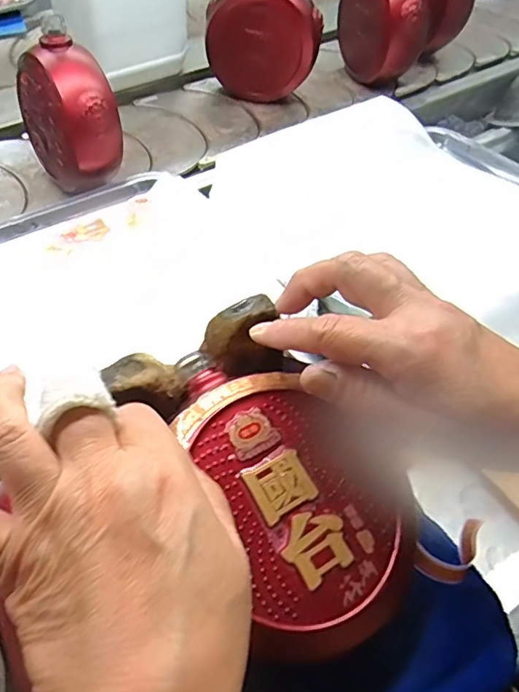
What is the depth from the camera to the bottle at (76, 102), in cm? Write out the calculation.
Edges: (43, 13), (106, 182)
True size parallel to the image plane ≈ 18.4 cm
Size in the image = √((106 − 43)² + (182 − 13)²) = 180 px
Focal length ≈ 530 px
Distance from the camera = focal length × true size / size in the image = 530 × 18.4 / 180 = 54.2 cm
